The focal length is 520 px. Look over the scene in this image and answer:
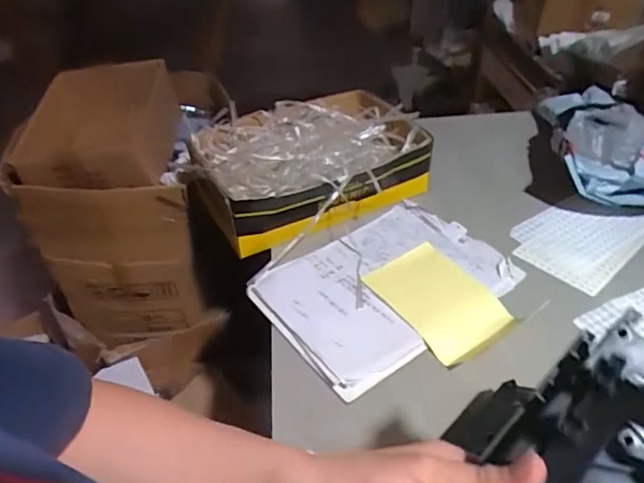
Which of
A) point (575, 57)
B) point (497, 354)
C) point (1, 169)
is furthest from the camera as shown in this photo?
point (575, 57)

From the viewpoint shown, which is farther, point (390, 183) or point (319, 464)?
point (390, 183)

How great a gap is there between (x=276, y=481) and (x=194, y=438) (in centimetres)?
7.5

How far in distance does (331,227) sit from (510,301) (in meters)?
0.297

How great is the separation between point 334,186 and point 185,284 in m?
0.448

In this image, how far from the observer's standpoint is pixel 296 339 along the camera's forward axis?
65.1cm

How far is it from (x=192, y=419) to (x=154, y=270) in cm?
71.0

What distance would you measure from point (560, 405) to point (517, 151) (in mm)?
789

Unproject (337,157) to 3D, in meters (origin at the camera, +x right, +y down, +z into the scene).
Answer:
(0.025, -0.130, 0.800)

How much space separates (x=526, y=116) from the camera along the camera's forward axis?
3.458 ft

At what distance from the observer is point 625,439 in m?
0.293

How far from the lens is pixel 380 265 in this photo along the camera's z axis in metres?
0.744

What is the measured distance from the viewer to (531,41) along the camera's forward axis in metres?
1.355

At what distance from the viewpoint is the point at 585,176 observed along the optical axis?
805mm

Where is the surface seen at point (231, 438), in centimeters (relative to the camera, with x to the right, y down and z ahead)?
(-6.0, 13.2, 34.6)

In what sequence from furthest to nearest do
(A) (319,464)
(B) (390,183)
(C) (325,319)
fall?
(B) (390,183) → (C) (325,319) → (A) (319,464)

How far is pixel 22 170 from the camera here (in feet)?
3.188

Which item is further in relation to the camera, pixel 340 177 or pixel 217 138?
pixel 217 138

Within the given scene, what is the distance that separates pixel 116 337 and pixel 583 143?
0.991m

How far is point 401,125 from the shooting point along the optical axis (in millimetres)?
883

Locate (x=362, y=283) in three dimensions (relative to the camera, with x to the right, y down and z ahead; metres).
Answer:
(0.056, 0.058, 0.717)

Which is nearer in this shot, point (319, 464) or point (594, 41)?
point (319, 464)

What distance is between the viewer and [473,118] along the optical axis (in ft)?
3.633
